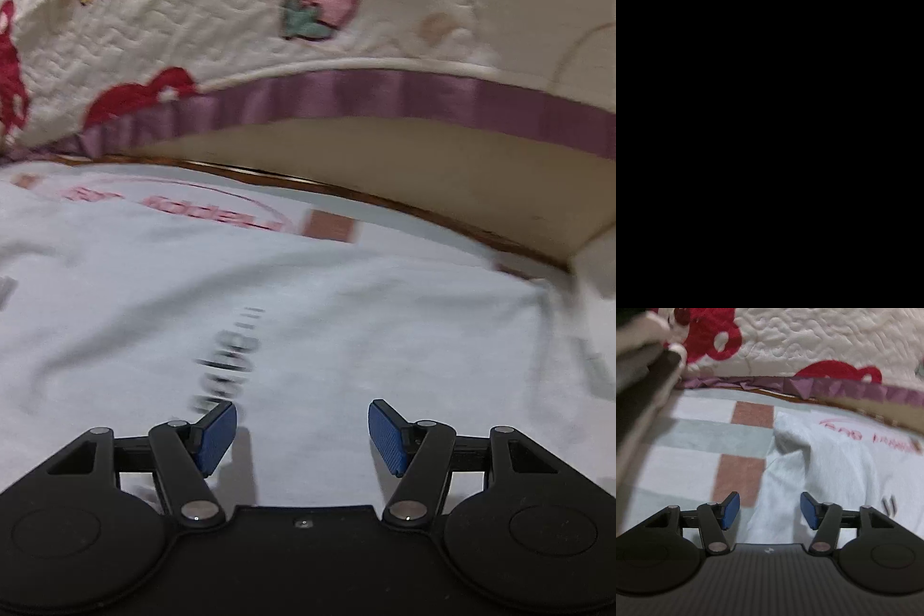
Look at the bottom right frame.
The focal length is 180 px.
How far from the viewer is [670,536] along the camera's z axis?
0.061m

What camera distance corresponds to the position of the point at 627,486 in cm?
16.2

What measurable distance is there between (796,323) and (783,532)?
0.315m

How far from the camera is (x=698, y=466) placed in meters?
0.203

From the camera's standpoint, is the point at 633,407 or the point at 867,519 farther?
the point at 633,407

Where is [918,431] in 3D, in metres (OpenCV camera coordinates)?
(0.446, -0.086, 0.386)

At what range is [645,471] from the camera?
7.15 inches

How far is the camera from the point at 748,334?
0.825 feet

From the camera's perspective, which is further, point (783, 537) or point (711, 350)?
point (711, 350)

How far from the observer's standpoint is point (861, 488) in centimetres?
18.5

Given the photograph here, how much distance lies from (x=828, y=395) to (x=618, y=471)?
38.4 cm

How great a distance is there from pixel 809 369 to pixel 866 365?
0.118 metres

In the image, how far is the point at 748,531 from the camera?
16.5cm

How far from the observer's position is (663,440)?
218mm

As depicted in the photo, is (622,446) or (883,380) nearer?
(622,446)

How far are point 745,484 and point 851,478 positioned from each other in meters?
0.122

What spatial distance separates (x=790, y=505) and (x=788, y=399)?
0.227 m

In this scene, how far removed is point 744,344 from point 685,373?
13.5cm

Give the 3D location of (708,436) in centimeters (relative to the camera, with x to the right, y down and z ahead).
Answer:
(-8.7, -3.6, 23.7)

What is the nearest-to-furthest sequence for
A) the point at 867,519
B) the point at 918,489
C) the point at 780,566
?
the point at 780,566
the point at 867,519
the point at 918,489

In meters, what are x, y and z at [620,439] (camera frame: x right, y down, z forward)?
(-0.166, -0.023, 0.144)

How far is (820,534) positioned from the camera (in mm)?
71

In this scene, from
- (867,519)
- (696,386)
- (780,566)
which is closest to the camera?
(780,566)
